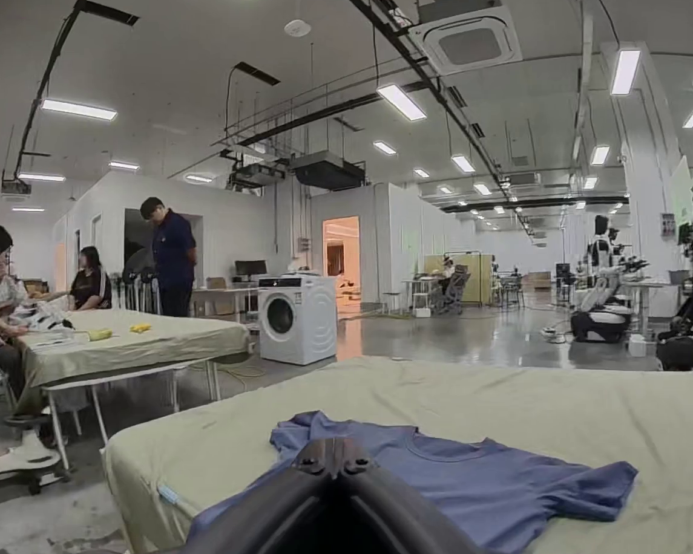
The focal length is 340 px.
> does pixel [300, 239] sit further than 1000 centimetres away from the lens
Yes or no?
no
